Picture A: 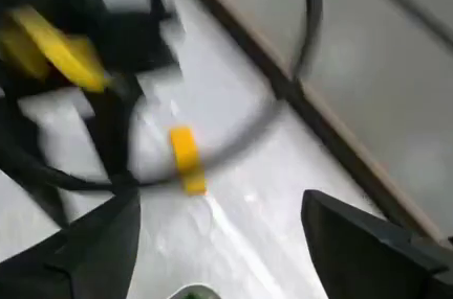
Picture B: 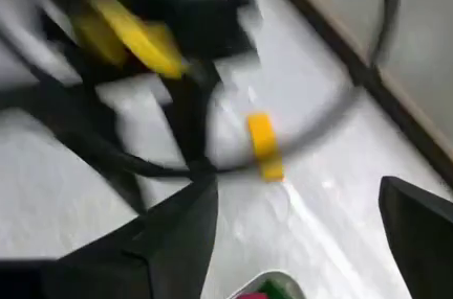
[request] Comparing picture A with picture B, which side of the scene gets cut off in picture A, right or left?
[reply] Left.
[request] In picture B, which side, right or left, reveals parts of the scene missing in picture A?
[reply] Left.
